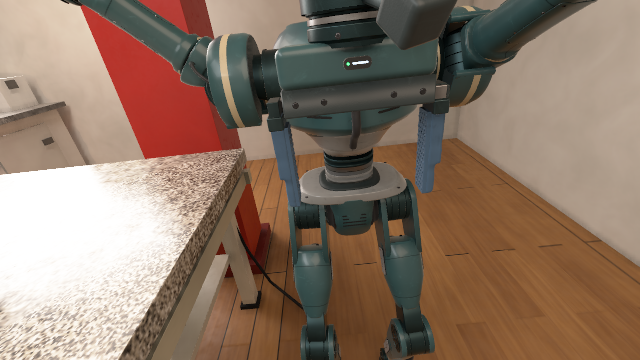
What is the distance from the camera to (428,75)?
7.73 inches

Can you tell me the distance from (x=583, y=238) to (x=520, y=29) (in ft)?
6.495

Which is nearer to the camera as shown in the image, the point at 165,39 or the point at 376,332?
the point at 165,39

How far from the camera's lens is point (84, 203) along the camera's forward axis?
895mm

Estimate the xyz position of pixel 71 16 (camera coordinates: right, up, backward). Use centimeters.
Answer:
(-239.3, 157.4, -270.8)

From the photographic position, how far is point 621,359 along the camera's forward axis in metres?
1.126

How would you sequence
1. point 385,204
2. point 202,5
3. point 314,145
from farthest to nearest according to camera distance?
point 314,145
point 202,5
point 385,204

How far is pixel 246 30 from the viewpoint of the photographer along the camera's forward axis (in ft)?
9.197

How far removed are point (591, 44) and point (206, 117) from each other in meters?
2.193

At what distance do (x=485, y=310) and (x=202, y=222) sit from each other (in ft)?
4.556

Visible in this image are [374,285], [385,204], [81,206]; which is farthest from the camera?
[374,285]

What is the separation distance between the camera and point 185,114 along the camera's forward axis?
1333 millimetres

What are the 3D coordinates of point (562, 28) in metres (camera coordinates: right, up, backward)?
(1.561, 0.975, -1.810)

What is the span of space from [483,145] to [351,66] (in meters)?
3.123

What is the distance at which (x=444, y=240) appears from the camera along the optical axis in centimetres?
183.9

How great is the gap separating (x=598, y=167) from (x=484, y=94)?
130.4 cm

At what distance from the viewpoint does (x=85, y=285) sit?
567mm

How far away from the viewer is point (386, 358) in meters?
1.106

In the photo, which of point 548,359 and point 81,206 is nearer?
point 81,206

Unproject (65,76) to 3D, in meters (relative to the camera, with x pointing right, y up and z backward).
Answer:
(-2.671, 1.086, -2.950)

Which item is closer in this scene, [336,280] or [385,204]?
[385,204]

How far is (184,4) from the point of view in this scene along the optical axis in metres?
1.163

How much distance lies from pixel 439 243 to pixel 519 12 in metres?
1.661
